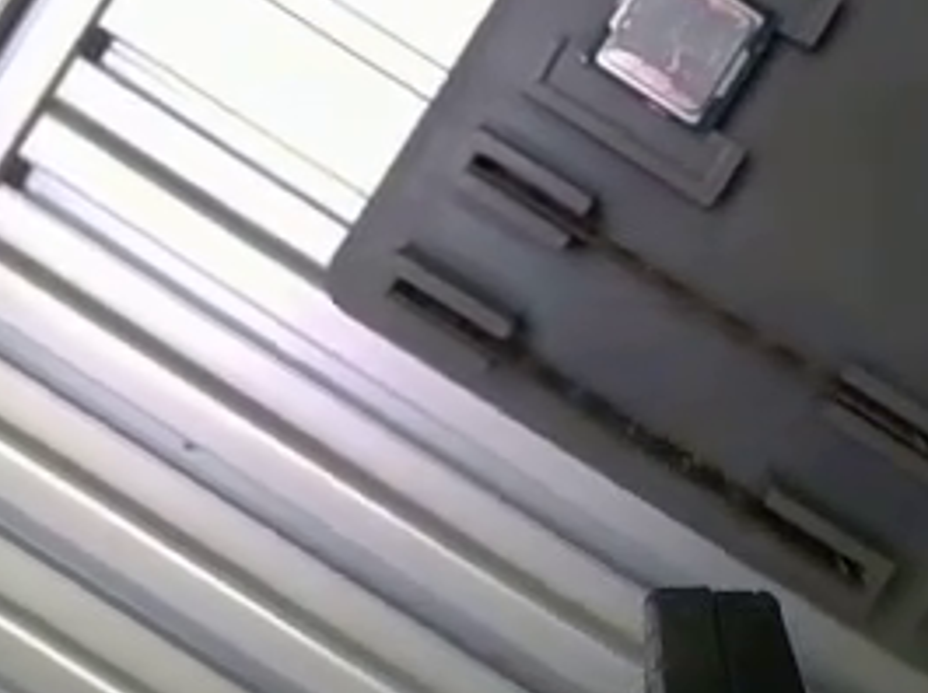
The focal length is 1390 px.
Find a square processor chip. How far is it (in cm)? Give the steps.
Position in the image: (677, 43)
Endpoints: (625, 0), (740, 80)
Size in the image = √((740 - 625)² + (80 - 0)²) = 140 px
Real size ≈ 3.5 cm
Distance from the camera = focal length · real size / size in the image = 1390 · 3.5 / 140 = 34.8 cm
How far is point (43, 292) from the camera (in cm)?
36.3
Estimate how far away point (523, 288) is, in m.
0.353
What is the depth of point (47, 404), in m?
0.363
